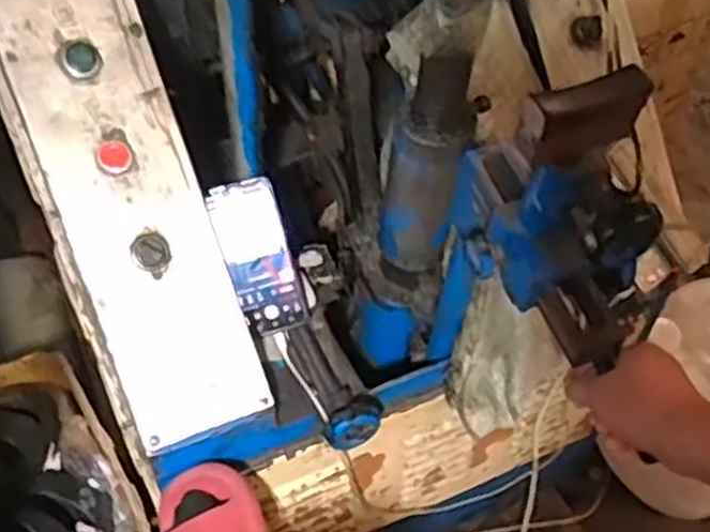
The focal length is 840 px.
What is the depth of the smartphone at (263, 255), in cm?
87.8
